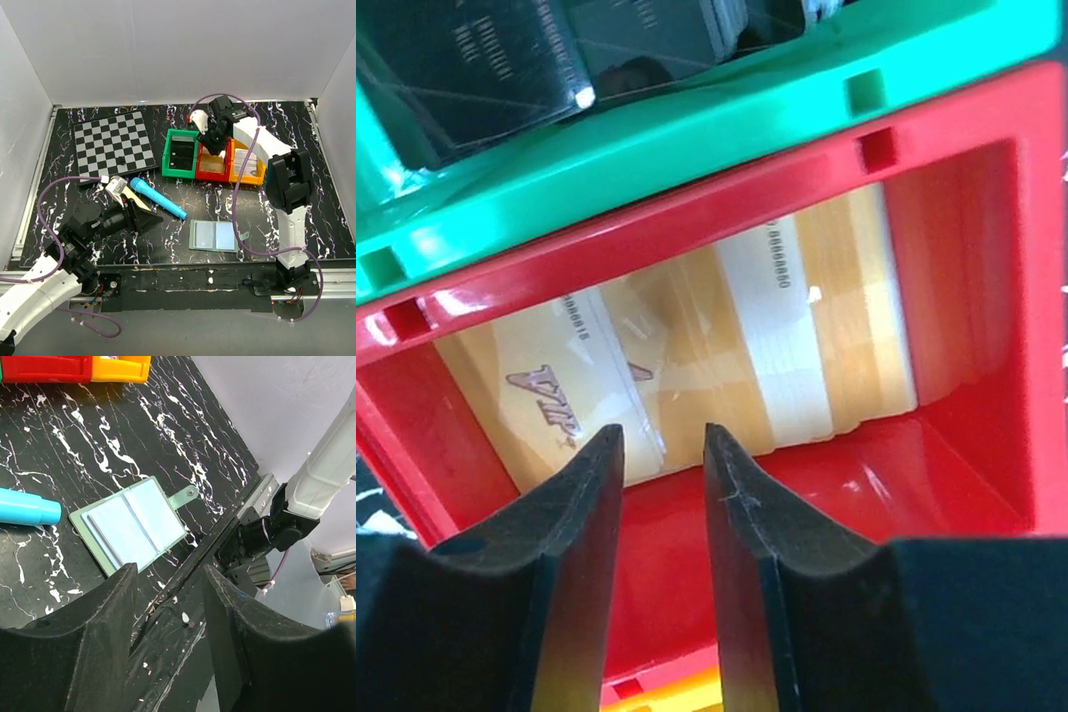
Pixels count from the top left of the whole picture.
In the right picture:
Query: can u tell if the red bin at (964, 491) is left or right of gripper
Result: right
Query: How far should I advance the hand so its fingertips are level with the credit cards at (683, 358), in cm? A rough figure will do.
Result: 4cm
